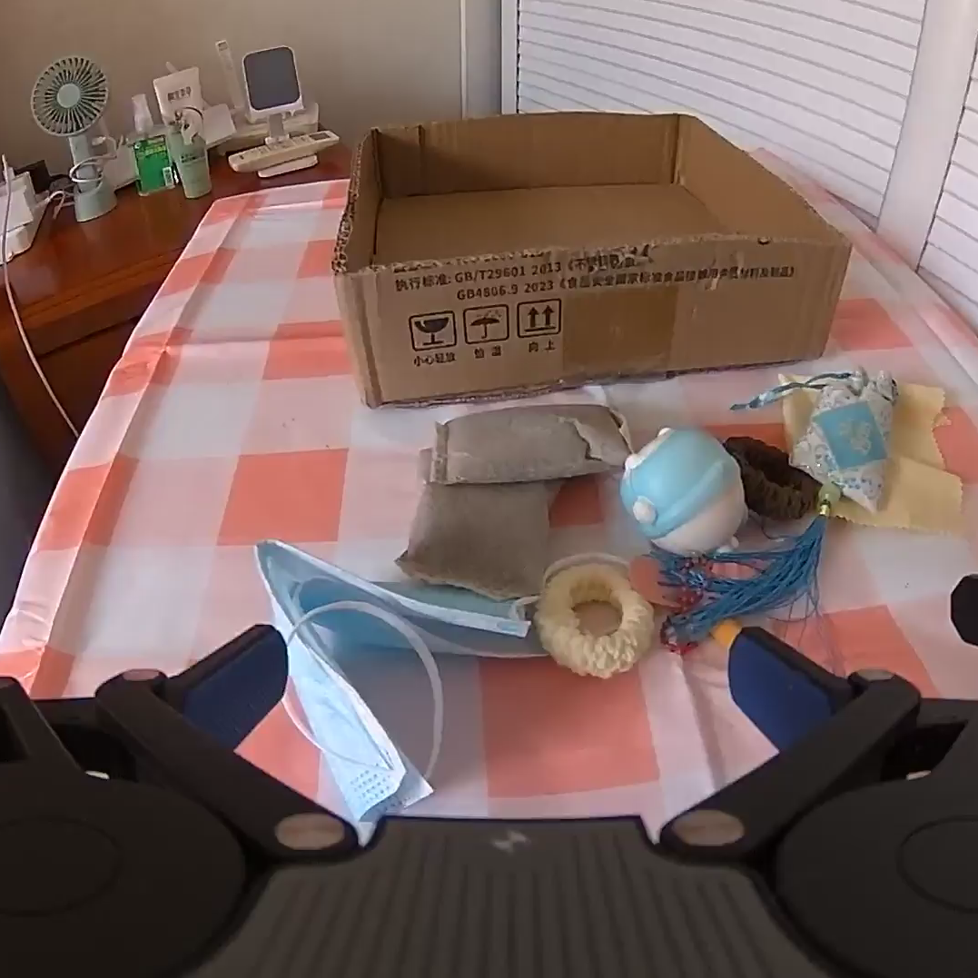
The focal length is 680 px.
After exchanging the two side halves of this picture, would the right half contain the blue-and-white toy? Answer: no
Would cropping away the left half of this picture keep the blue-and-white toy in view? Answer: yes
